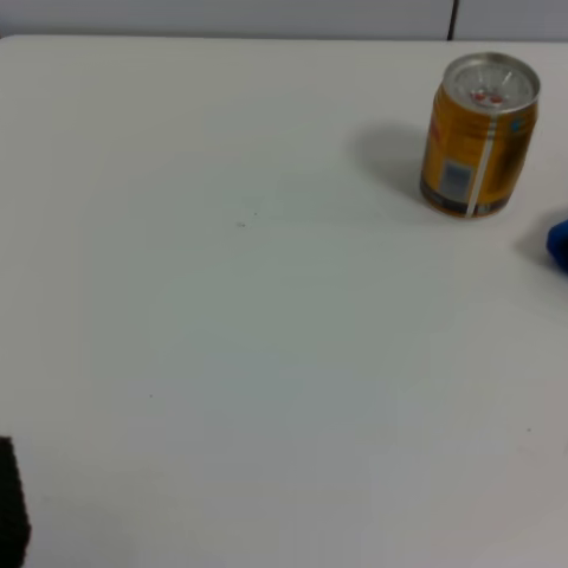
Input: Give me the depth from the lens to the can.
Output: Looks like 44.9 cm.
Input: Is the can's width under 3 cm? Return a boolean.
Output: false
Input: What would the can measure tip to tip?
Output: around 10.9 cm
